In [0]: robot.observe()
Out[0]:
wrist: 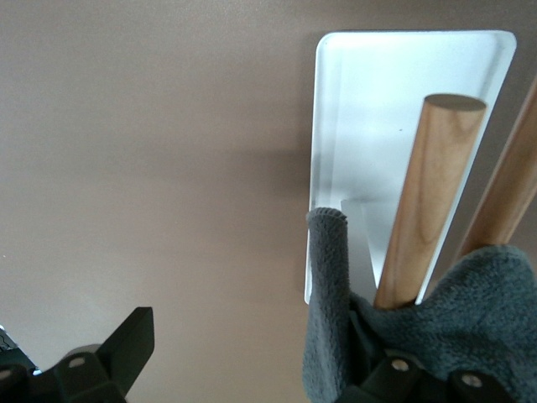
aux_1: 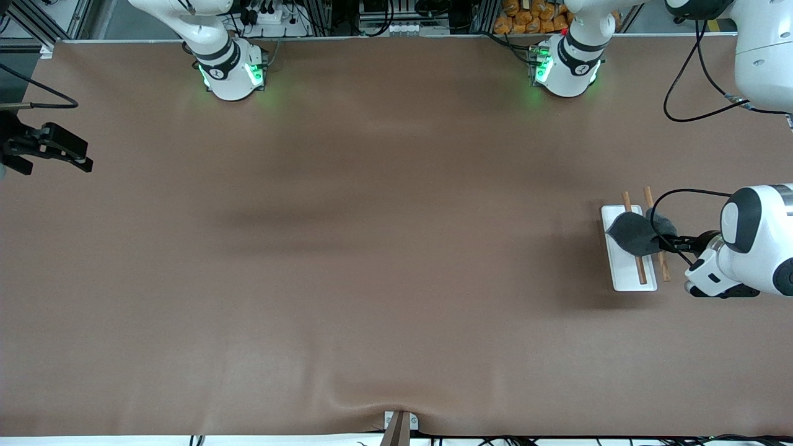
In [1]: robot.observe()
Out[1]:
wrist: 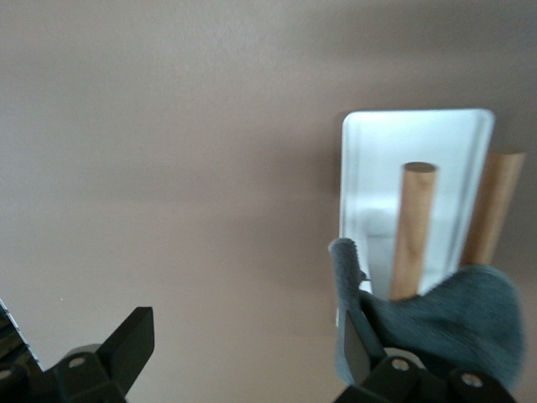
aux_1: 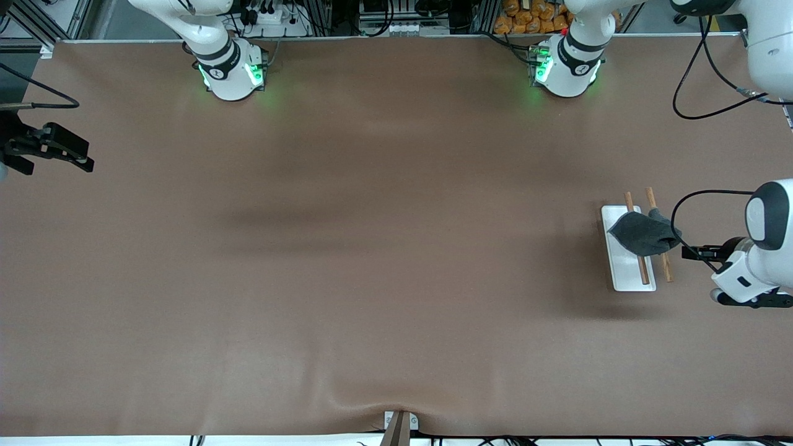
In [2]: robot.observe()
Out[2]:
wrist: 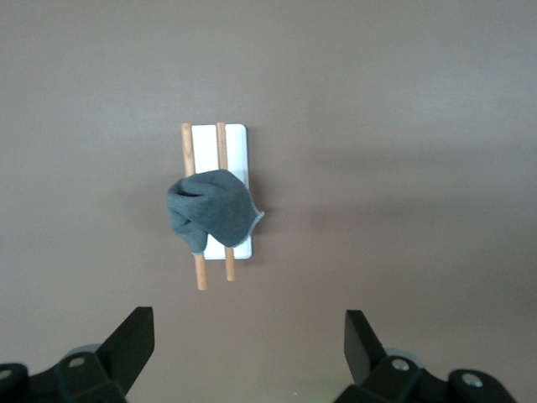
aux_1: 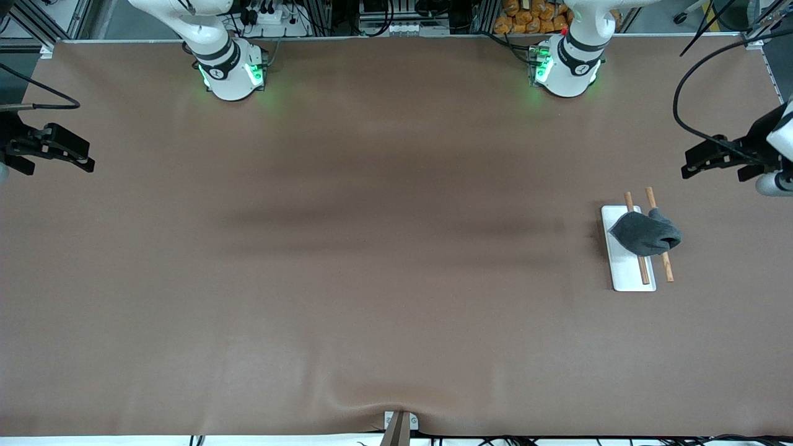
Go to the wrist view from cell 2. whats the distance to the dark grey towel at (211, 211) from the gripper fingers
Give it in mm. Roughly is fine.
268 mm
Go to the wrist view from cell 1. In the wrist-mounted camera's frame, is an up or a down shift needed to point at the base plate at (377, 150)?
up
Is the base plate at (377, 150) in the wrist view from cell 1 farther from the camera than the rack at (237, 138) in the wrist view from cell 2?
no
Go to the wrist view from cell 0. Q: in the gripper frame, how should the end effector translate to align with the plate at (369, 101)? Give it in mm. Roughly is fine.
73 mm to the right, 124 mm up
